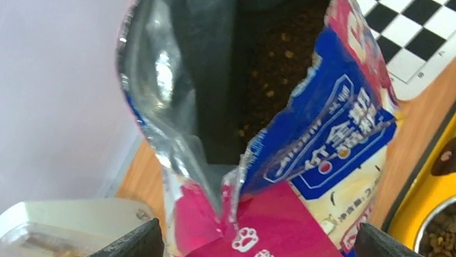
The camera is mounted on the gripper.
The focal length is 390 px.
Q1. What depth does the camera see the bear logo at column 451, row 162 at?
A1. 40.1 centimeters

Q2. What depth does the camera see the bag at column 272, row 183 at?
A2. 22.7 centimeters

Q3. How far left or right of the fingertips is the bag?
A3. 0.7 centimeters right

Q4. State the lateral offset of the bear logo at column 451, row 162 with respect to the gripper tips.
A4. 19.8 centimeters right

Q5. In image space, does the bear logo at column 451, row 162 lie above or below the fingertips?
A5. above

